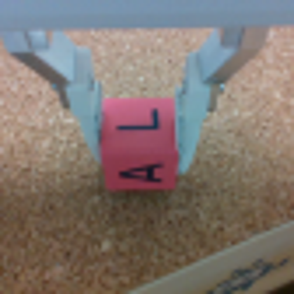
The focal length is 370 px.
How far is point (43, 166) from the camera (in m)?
0.203
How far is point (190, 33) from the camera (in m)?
0.271
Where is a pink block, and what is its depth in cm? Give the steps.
Position in the image: (138, 152)
Edge pixels: (140, 99), (140, 187)
Size in the image = 187 - 99 = 88 px
Real size ~ 4.4 cm
Depth = focal length * real size / size in the image = 370 * 4.4 / 88 = 18.5 cm
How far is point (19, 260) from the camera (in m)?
0.173
